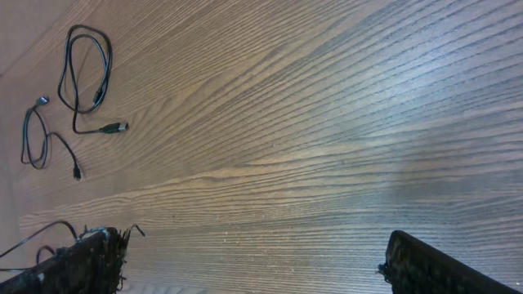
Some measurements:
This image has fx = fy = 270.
the plug near (118, 126) lateral side relative to the gripper - left
the plug near (118, 126) forward distance from tips along the gripper's axis - 0.343 m
